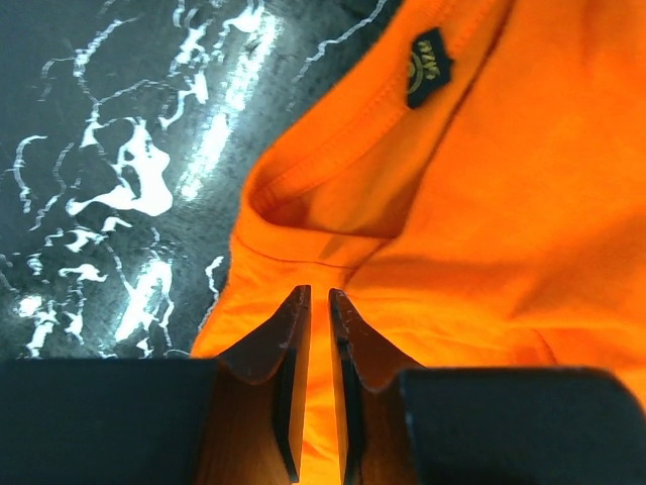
depth order the spot at pixel (331, 232) vs the spot at pixel (581, 142) - farther: the spot at pixel (331, 232)
the spot at pixel (352, 41) distance to camera: 12.3 cm
the spot at pixel (574, 248) distance from viewpoint: 13.1 cm
